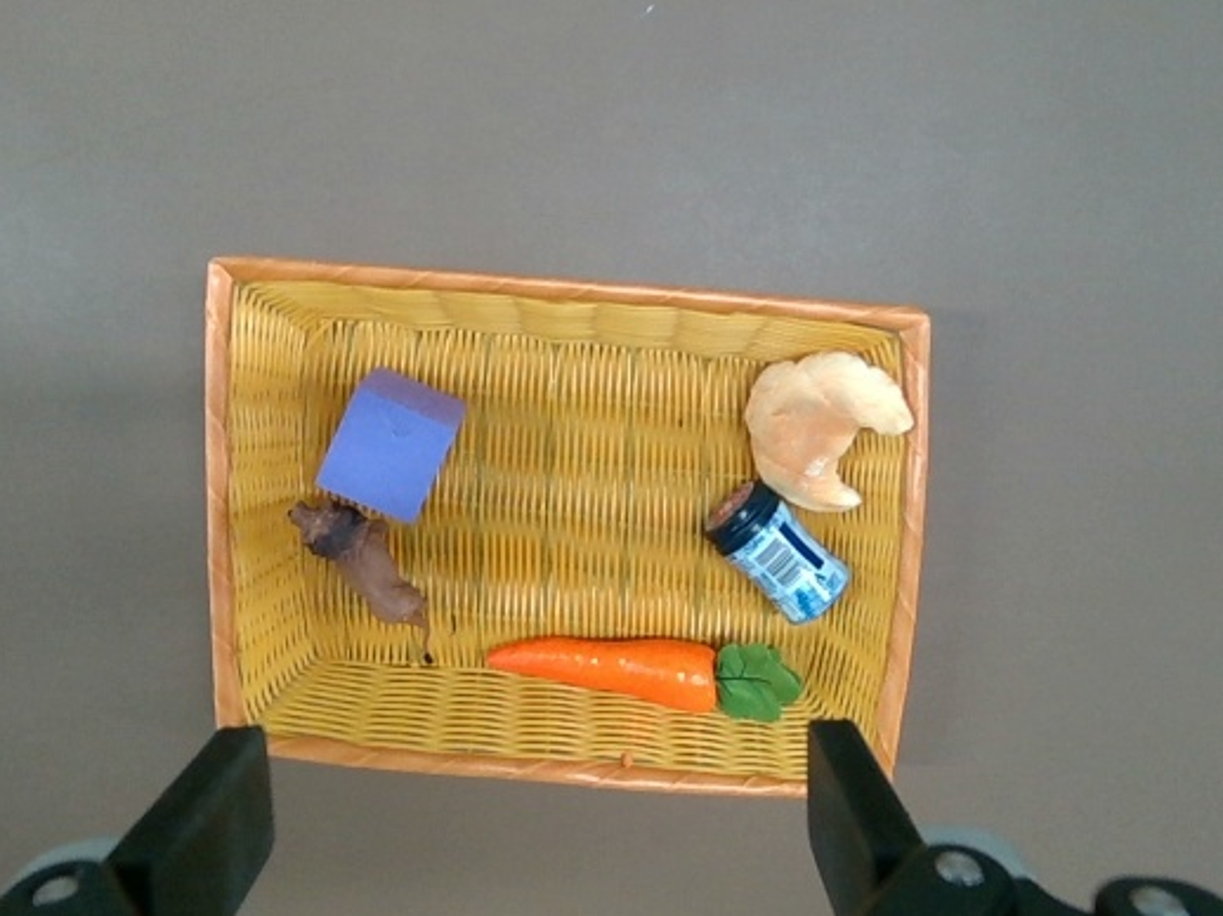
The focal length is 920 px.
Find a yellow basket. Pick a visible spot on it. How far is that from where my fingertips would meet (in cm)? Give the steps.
Where the fingertips would meet: at (542, 735), depth ≈ 16.4 cm
Yellow basket: at (600, 445), depth ≈ 56.3 cm
Ahead = object depth - fingertip depth = 56.3 - 16.4 = 39.9 cm
Right of the fingertips ≈ 1.0 cm
Down from the fingertips ≈ -3.4 cm
Distance = √(ahead² + right² + down²) = √(39.9² + 1.0² + (-3.4)²) = 40.1 cm
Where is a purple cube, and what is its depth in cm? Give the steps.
Pixel: (400, 423)
Edge pixels: (365, 504), (417, 383)
Span in pixels = √((417 - 365)² + (504 - 383)²) = 132 px
True span ≈ 7.5 cm
Depth = focal length × true span / span in pixels = 920 × 7.5 / 132 = 52.3 cm
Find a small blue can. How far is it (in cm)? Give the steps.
Pixel: (756, 530)
Edge pixels: (726, 499), (829, 602)
Span in pixels = √((829 - 726)² + (602 - 499)²) = 146 px
True span ≈ 8.3 cm
Depth = focal length × true span / span in pixels = 920 × 8.3 / 146 = 52.3 cm
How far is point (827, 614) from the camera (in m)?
0.57
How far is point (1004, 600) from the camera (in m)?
0.58
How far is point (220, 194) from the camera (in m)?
0.56
